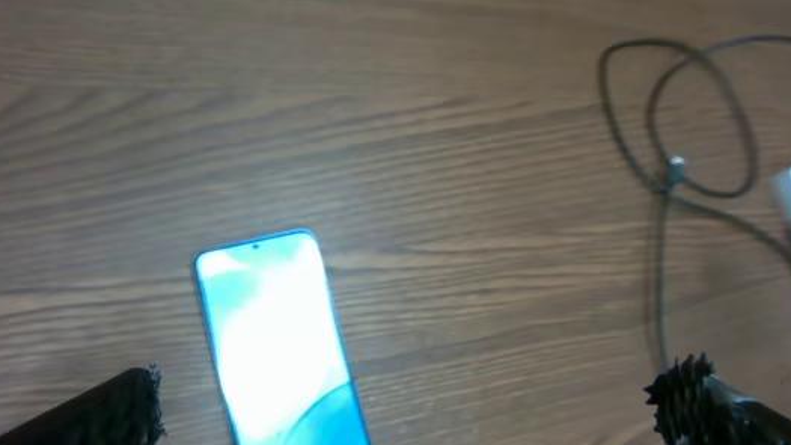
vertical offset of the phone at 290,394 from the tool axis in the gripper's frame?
15.0 centimeters down.

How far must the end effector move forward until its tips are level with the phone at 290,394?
Around 14.8 centimeters.

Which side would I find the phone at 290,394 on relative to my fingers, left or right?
Left.

